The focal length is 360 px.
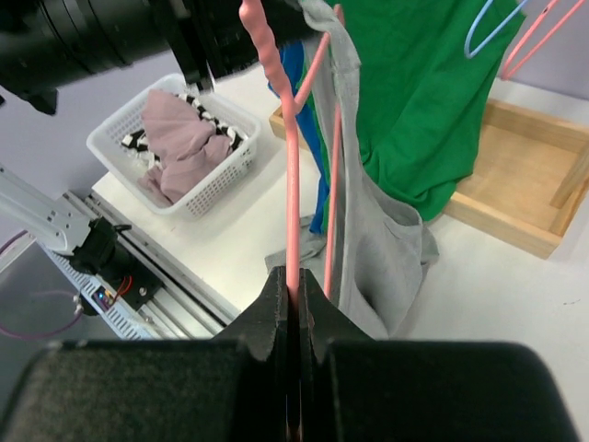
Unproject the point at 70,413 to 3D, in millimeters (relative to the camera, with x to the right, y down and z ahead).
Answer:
(-19, 16, 30)

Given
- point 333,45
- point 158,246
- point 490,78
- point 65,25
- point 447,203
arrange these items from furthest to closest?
point 158,246 > point 447,203 > point 490,78 > point 333,45 > point 65,25

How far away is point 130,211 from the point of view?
0.789 metres

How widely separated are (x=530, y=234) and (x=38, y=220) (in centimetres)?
72.0

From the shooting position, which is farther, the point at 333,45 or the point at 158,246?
the point at 158,246

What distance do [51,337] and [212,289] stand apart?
0.322 meters

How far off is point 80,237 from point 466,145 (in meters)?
0.636

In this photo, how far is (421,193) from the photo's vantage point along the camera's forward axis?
1.932 ft

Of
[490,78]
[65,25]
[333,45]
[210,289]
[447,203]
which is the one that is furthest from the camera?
[210,289]

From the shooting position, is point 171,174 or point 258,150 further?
point 258,150

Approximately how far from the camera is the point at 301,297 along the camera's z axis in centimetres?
10.5

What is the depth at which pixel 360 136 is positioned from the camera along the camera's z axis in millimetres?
603

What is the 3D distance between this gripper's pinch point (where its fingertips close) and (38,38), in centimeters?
19.7

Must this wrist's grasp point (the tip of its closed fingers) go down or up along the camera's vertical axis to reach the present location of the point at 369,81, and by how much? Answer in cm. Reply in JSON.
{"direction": "up", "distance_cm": 23.5}

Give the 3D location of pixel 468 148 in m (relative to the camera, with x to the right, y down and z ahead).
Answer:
(0.276, -0.123, 0.579)

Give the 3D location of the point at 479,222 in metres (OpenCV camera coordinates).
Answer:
(0.296, -0.004, 0.583)

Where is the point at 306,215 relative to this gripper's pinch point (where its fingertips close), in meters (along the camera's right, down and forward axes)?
(0.018, -0.036, 0.534)

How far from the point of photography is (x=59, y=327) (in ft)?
2.216

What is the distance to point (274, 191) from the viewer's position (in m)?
0.730

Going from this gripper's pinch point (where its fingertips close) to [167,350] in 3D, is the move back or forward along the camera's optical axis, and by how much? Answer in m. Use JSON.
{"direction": "back", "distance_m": 0.116}

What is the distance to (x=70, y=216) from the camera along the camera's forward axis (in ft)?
1.840

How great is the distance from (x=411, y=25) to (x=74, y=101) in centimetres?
71.3

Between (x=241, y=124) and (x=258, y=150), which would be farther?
(x=258, y=150)

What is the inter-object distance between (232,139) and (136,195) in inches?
8.26

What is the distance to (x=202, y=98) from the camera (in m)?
0.785

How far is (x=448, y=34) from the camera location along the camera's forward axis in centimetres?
48.1

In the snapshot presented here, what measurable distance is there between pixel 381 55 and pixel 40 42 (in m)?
0.433
